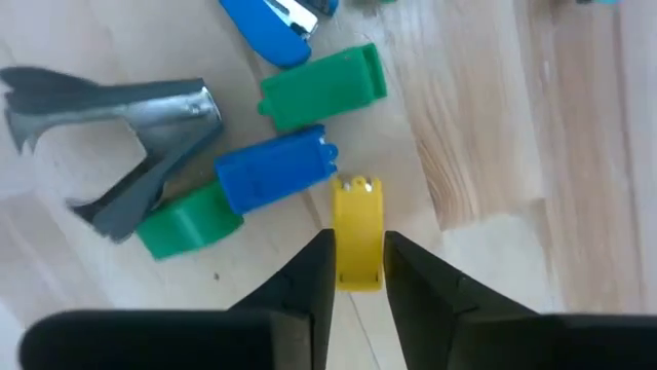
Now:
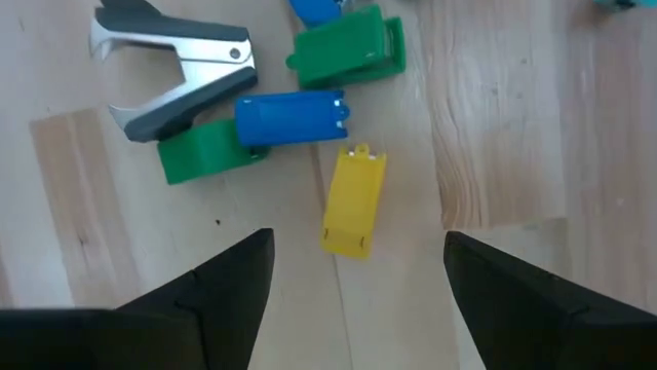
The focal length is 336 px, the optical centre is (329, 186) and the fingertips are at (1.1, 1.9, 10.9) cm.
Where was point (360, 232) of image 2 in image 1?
[373, 269]
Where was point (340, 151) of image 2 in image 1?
[335, 188]
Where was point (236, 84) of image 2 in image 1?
[203, 139]
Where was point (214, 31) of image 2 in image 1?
[164, 90]
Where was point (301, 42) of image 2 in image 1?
[271, 88]
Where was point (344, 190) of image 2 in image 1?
[349, 230]
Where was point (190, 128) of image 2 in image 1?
[164, 199]
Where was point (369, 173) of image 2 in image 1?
[370, 207]
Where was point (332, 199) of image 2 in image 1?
[339, 241]
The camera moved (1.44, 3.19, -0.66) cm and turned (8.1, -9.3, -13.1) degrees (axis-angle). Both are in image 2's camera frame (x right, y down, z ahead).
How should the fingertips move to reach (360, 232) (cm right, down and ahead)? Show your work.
In image 1: (373, 269)
Lens distortion: small
With the camera's turn undone = (373, 269) rotated by (-8.1, 9.3, 13.1) degrees = (406, 340)
Parallax in y = 340 − 232 = 108 px
Pixels from centre = 340 − 186 = 154 px
Depth = (focal length × move down − pixels from centre × move ahead) / parallax = (336 × 3.19 − 154 × (-0.66)) / 108 = (1071.84 − (-101.64)) / 108 = 1173.48 / 108 = 10.9 cm
Right of the camera = (x − centre x) × depth / focal length = (360 − 329) × 10.9 / 336 = 1.0 cm
Down from the camera = (y − centre y) × depth / focal length = (232 − 186) × 10.9 / 336 = 1.5 cm
Offset = (right, down, depth) − fingertips = (1.0, 1.5, 10.9) − (1.1, 1.9, 10.9) = (-0.1, -0.4, 0.0) cm
Is that point where the fingertips would close? yes
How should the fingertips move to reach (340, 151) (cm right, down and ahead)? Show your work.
In image 1: (335, 188)
Lens distortion: small
With the camera's turn undone = (335, 188) rotated by (-8.1, 9.3, 13.1) degrees = (384, 244)
Parallax in y = 244 − 151 = 93 px
Pixels from centre = 244 − 186 = 58 px
Depth = (focal length × move down − pixels from centre × move ahead) / parallax = (336 × 3.19 − 58 × (-0.66)) / 93 = (1071.84 − (-38.28)) / 93 = 1110.12 / 93 = 11.9 cm
Right of the camera = (x − centre x) × depth / focal length = (340 − 329) × 11.9 / 336 = 0.4 cm
Down from the camera = (y − centre y) × depth / focal length = (151 − 186) × 11.9 / 336 = -1.2 cm
Offset = (right, down, depth) − fingertips = (0.4, -1.2, 11.9) − (1.1, 1.9, 10.9) = (-0.7, -3.1, 1.0) cm
Is that point where the fingertips would close? no
